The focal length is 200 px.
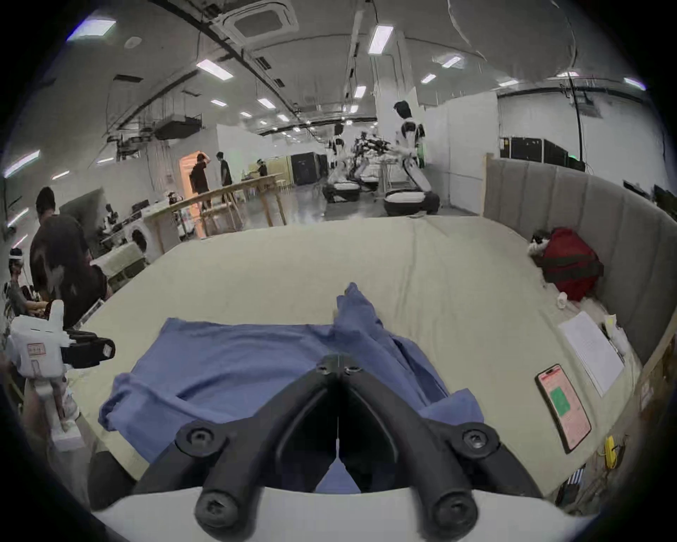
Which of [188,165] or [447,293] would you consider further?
[188,165]

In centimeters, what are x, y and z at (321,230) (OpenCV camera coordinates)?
(-8.2, -18.8, 91.3)

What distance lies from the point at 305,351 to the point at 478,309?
1.198 ft

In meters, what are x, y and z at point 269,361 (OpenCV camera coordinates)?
(-0.116, 0.151, 0.300)

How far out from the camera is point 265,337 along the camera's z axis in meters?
0.352

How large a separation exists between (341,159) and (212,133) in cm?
514.8

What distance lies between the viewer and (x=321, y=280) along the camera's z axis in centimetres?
53.0

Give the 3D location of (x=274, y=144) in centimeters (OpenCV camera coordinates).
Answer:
(-254.2, -505.3, 668.1)

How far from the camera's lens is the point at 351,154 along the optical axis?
3.221m

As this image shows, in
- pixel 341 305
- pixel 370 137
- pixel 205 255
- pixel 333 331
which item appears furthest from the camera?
pixel 370 137

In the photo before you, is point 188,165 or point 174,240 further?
point 188,165

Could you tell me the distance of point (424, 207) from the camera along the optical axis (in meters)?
2.184

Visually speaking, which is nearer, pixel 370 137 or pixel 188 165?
pixel 370 137

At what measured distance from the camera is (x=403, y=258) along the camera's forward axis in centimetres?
59.5

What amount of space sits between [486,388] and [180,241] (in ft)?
11.137

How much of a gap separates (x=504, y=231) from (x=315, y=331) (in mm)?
924

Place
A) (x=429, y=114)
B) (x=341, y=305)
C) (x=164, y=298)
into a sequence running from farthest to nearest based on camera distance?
(x=429, y=114), (x=164, y=298), (x=341, y=305)

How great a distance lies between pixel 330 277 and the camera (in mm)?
537

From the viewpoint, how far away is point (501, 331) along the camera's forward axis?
295mm

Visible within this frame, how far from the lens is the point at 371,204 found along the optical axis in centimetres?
336.3

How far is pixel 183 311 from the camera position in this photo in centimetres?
44.9

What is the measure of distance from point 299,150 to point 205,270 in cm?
799.1

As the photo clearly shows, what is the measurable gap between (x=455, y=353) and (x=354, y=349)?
0.175 metres
